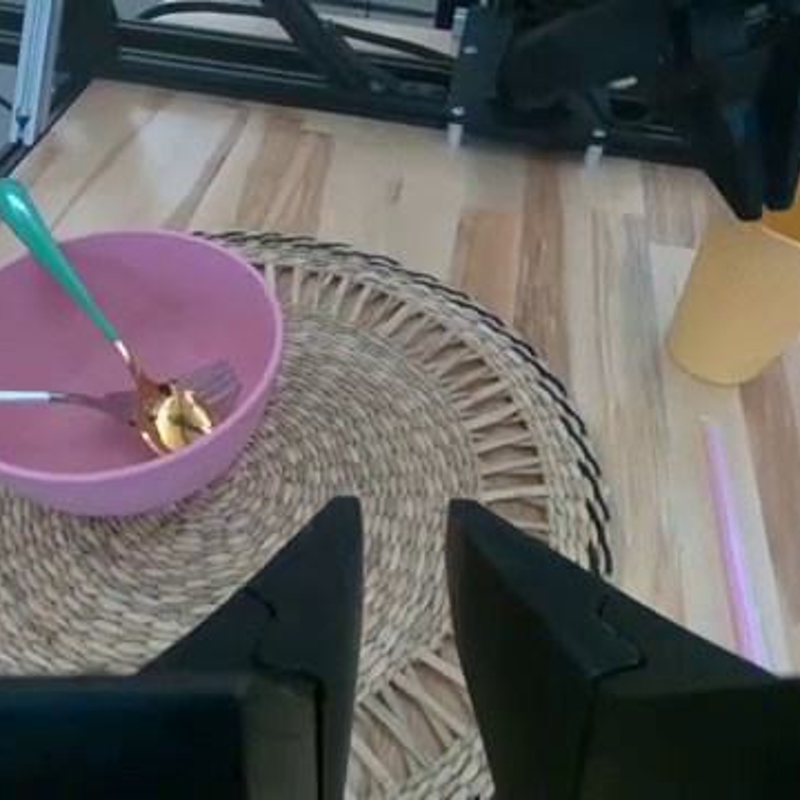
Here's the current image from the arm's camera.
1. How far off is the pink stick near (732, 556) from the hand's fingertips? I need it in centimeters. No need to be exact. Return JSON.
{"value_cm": 29}
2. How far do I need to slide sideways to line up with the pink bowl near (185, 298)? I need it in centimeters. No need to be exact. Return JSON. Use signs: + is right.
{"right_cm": -9}
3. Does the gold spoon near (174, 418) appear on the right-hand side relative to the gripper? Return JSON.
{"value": false}
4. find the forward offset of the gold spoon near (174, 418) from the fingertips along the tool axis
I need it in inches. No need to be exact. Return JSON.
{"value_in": 9}
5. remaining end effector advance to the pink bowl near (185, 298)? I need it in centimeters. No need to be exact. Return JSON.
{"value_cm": 26}
